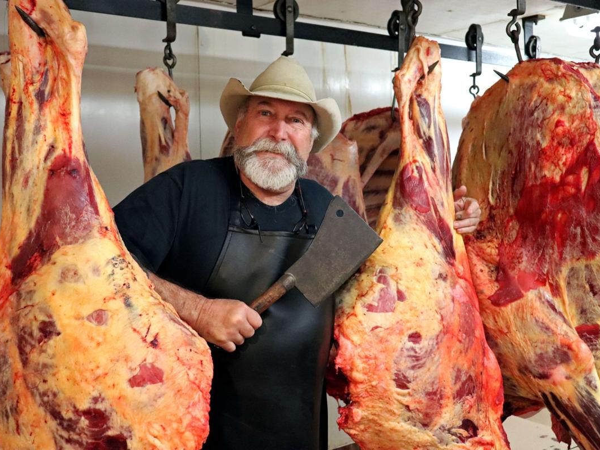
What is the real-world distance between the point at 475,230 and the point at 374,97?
6.44ft

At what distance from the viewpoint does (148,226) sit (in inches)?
83.2

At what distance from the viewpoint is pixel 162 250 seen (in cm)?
214

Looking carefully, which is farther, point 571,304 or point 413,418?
point 571,304

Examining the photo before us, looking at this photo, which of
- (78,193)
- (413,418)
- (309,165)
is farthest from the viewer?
(309,165)

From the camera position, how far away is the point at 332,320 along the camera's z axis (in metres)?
2.29

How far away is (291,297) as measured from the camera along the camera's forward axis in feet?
7.20

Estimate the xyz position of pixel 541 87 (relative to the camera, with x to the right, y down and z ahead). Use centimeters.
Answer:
(79, -45, 238)

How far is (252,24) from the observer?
233 centimetres

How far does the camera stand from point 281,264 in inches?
85.9

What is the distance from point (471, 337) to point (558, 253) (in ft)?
1.66

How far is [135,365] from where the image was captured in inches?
61.1

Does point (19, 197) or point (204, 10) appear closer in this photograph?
point (19, 197)

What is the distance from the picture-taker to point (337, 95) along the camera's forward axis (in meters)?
4.11

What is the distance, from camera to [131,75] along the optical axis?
10.8ft

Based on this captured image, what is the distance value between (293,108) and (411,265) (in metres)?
0.71

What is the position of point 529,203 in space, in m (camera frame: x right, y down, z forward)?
(0.76, -0.07, 2.40)

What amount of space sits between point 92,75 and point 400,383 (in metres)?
2.04

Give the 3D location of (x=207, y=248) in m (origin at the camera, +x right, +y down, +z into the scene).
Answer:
(-0.28, 0.07, 2.16)

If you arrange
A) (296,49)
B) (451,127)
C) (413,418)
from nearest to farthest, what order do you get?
(413,418) → (296,49) → (451,127)

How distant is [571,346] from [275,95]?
120 centimetres

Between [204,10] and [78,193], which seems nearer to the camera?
[78,193]

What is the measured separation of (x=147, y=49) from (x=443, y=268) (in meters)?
1.91
